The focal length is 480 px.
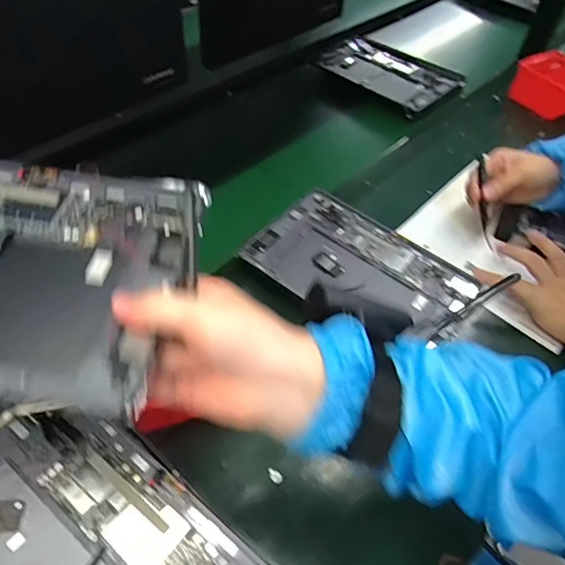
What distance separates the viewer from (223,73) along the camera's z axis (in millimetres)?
797

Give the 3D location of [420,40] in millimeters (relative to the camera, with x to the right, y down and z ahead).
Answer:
(336, -591, 1174)

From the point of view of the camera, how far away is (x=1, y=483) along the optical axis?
31.4cm

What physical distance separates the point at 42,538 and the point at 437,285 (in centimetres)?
46.1

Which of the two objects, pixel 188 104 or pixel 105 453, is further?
pixel 188 104

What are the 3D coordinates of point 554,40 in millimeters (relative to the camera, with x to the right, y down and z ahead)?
(555, -493, 982)

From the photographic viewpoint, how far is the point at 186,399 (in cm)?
28.9

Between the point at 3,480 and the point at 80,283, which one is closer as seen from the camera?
the point at 80,283

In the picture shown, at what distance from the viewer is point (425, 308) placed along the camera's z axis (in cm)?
55.2

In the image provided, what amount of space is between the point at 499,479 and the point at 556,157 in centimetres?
47.6

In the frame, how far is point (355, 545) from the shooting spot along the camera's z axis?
1.402ft

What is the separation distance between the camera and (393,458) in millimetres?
282

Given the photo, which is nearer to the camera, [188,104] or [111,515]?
[111,515]

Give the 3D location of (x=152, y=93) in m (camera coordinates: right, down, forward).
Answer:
(-0.208, -0.302, 0.769)

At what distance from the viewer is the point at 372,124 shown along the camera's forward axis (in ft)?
2.755

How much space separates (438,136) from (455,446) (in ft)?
2.108

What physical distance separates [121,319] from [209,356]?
0.174 feet

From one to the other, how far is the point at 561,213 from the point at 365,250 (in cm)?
28.6

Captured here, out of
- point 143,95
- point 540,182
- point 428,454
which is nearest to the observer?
point 428,454

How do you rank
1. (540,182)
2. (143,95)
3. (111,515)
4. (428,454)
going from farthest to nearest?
(143,95) > (540,182) > (111,515) > (428,454)

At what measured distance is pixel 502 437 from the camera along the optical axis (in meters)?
0.291

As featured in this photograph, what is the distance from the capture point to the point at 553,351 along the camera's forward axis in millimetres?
565

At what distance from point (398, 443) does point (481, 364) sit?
86 millimetres
